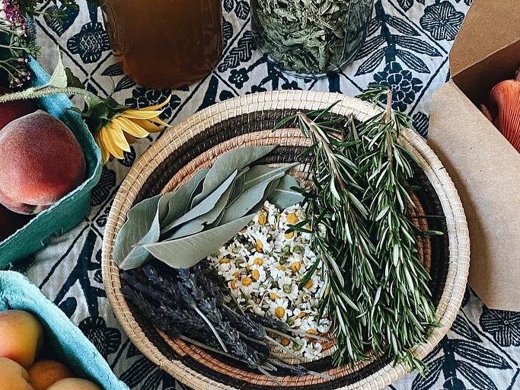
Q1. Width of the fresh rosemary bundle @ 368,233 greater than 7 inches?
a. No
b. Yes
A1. a

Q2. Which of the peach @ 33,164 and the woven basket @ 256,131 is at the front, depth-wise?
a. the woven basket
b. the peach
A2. b

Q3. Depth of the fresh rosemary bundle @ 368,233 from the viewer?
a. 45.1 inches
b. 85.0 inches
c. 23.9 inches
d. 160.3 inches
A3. c

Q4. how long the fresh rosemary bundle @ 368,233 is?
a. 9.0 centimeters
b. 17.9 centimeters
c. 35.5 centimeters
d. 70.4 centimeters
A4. b

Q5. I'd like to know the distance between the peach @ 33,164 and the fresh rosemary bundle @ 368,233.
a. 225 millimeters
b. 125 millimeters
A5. a

